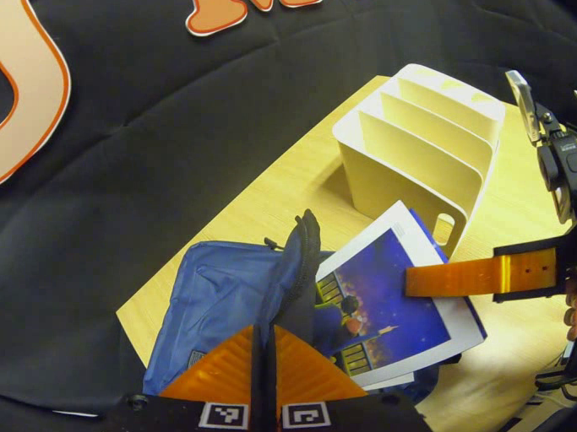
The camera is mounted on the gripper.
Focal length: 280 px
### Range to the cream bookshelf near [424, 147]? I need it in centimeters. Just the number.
35.8

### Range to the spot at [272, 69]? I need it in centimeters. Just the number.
47.7

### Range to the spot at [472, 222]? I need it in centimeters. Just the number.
42.1

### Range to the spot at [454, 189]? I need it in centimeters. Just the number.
36.6

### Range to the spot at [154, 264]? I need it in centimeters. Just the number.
51.4

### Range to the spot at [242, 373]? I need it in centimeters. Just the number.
8.9

